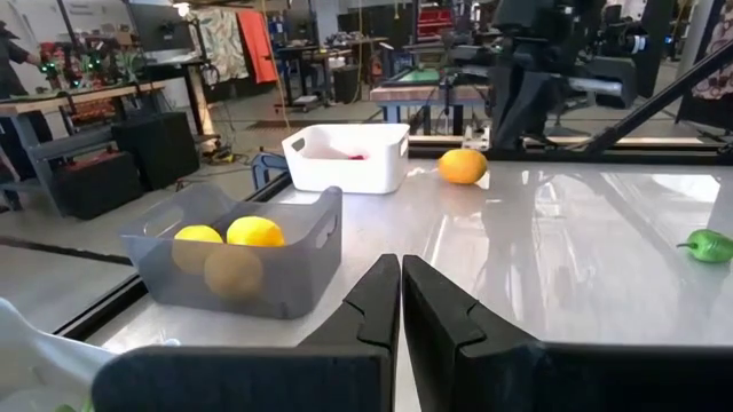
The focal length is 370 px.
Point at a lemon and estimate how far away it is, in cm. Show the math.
Pixel: (253, 230)
Edges: (228, 229), (282, 233)
Size in pixels = √((282 - 228)² + (233 - 229)²) = 54 px
Actual size ≈ 5.9 cm
Depth = focal length · actual size / size in pixels = 370 · 5.9 / 54 = 40.4 cm
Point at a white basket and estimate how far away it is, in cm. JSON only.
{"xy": [318, 149], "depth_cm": 70.2}
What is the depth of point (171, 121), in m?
3.24
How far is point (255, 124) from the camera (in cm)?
500.0
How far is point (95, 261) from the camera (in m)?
2.18
